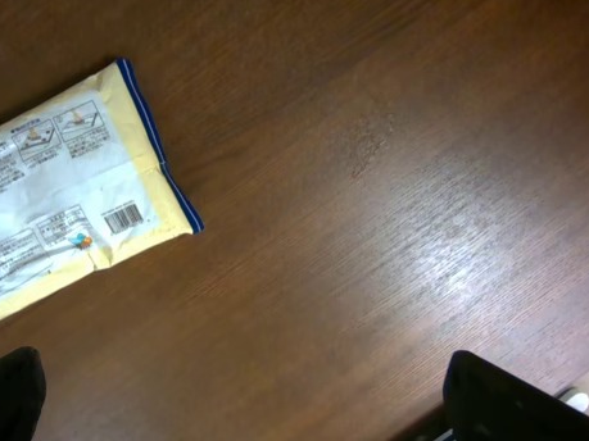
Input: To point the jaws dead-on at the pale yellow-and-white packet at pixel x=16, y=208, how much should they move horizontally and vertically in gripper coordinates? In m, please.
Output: left by 0.165, down by 0.046
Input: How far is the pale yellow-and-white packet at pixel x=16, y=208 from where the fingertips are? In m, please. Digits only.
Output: 0.264
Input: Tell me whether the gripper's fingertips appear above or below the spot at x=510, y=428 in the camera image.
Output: above
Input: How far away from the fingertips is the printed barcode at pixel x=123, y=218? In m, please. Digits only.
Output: 0.230
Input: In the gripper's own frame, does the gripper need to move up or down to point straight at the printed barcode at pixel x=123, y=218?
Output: down
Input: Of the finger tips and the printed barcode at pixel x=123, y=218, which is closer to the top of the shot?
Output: the printed barcode at pixel x=123, y=218
